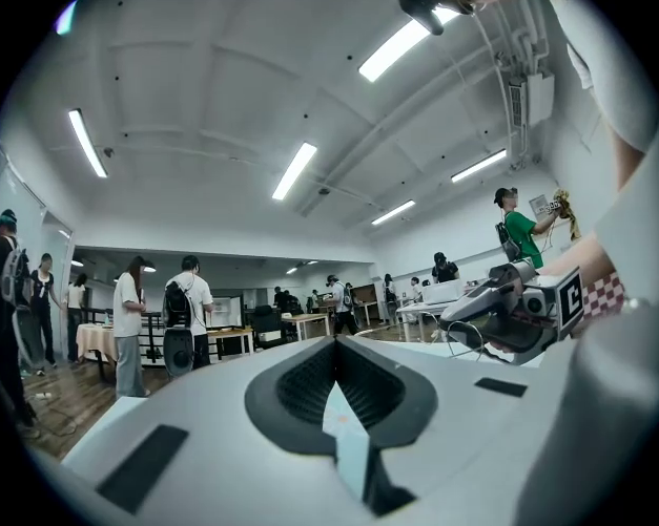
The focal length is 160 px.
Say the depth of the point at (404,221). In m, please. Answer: 4.93
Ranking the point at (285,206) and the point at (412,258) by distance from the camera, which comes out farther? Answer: point at (412,258)
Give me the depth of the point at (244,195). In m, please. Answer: 3.35
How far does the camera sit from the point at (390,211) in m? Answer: 3.83
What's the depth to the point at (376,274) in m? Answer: 5.46
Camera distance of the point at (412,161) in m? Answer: 2.84
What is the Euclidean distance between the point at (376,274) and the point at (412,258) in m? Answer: 1.36
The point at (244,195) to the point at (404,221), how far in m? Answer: 4.81
